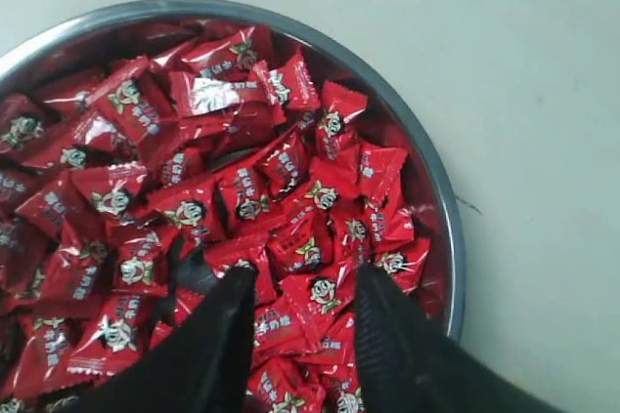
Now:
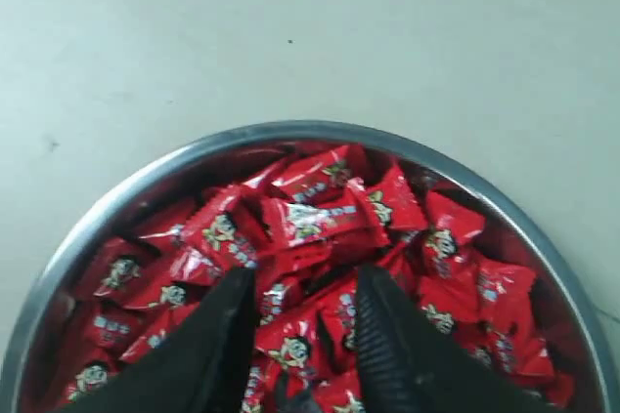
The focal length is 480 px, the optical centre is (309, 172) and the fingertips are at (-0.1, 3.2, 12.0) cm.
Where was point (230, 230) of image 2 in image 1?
[135, 94]
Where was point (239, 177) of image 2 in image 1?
[149, 54]
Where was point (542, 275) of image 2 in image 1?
[412, 155]
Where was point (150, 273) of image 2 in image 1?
[51, 135]
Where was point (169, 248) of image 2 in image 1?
[73, 113]
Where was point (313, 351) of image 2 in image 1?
[207, 213]
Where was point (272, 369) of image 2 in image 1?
[168, 232]
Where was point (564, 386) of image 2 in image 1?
[421, 248]
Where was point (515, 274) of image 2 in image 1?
[391, 154]
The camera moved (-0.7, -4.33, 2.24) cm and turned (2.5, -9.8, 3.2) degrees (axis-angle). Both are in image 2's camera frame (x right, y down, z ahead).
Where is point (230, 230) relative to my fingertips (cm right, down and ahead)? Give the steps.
Same point in image 1: (135, 94)
Lens distortion: small
Corrected for the turn = (135, 94) rotated by (-2.5, 9.8, -3.2) degrees = (221, 126)
Shift in y = 126 - 230 = -104 px
Pixels from centre = 126 - 172 = -46 px
Depth = (focal length · move down - pixels from centre · move ahead) / shift = (480 · (-4.33) - (-46) · 2.24) / (-104) = (-2078.4 - (-103.04)) / (-104) = -1975.36 / (-104) = 19.0 cm
Right of the camera = (x - centre x) · depth / focal length = (230 - 309) · 19.0 / 480 = -3.1 cm
Down from the camera = (y - centre y) · depth / focal length = (230 - 172) · 19.0 / 480 = 2.3 cm
Offset = (right, down, depth) - fingertips = (-3.1, 2.3, 19.0) - (-0.1, 3.2, 12.0) = (-3.0, -0.9, 7.0) cm
Between the fingers? no
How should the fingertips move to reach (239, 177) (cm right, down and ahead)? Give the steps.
Same point in image 1: (149, 54)
Lens distortion: small
Corrected for the turn = (149, 54) rotated by (-2.5, 9.8, -3.2) degrees = (232, 87)
Shift in y = 87 - 177 = -90 px
Pixels from centre = 87 - 172 = -85 px
Depth = (focal length · move down - pixels from centre · move ahead) / shift = (480 · (-4.33) - (-85) · 2.24) / (-90) = (-2078.4 - (-190.4)) / (-90) = -1888 / (-90) = 21.0 cm
Right of the camera = (x - centre x) · depth / focal length = (239 - 309) · 21.0 / 480 = -3.1 cm
Down from the camera = (y - centre y) · depth / focal length = (177 - 172) · 21.0 / 480 = 0.2 cm
Offset = (right, down, depth) - fingertips = (-3.1, 0.2, 21.0) - (-0.1, 3.2, 12.0) = (-3.0, -3.0, 9.0) cm
Between the fingers? no
